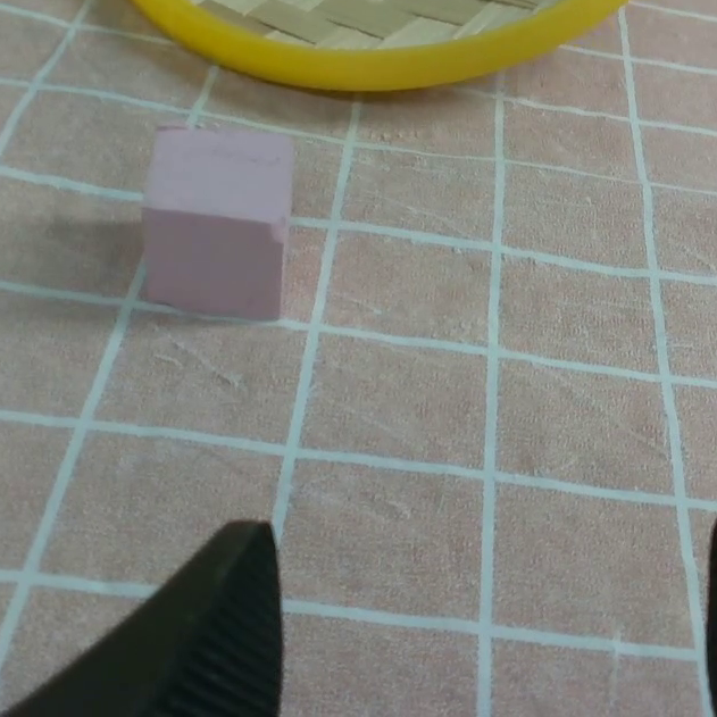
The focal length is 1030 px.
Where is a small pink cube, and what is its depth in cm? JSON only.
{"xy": [218, 178], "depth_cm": 25.5}
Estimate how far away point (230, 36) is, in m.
0.33
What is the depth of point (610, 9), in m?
0.34
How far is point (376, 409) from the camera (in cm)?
25.9
